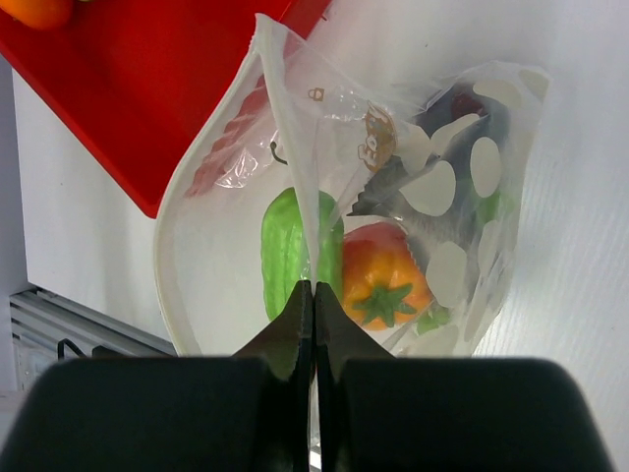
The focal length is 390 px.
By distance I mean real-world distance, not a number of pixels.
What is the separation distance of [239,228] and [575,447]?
1.363ft

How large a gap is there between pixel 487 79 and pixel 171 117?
1.055 feet

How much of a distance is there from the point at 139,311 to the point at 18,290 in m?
0.292

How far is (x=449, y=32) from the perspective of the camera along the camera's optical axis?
0.988ft

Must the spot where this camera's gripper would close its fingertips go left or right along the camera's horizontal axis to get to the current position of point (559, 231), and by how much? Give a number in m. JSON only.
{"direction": "right", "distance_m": 0.190}

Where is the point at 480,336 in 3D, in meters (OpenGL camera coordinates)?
(0.139, -0.083, -0.330)

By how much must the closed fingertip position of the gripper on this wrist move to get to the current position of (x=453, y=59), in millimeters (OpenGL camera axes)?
(109, 163, -155)

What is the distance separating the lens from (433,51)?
308 mm

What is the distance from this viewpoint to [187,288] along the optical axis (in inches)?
18.32

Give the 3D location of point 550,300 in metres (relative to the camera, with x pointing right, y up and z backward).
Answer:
(0.188, -0.049, -0.309)

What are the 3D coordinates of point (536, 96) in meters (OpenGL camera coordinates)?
(0.163, 0.107, -0.286)

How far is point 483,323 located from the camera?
1.068 feet

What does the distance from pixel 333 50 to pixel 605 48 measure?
20.4 cm

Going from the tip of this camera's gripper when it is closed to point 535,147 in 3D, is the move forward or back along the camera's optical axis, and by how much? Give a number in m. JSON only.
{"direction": "forward", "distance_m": 0.144}

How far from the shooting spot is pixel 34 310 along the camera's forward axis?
61.1 centimetres

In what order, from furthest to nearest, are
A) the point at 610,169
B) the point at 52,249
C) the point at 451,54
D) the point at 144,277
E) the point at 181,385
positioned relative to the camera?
1. the point at 52,249
2. the point at 144,277
3. the point at 451,54
4. the point at 610,169
5. the point at 181,385

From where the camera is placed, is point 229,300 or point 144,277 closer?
point 229,300

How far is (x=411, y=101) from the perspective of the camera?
0.321 m

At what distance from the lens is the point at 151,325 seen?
0.508 meters

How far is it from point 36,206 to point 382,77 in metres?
0.531

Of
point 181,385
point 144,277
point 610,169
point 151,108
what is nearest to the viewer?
point 181,385

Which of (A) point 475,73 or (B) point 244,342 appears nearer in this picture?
(A) point 475,73

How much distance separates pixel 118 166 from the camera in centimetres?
37.3

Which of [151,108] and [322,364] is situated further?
[151,108]

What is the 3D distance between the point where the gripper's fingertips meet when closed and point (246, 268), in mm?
289

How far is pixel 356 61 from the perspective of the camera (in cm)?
33.4

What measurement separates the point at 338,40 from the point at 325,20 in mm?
22
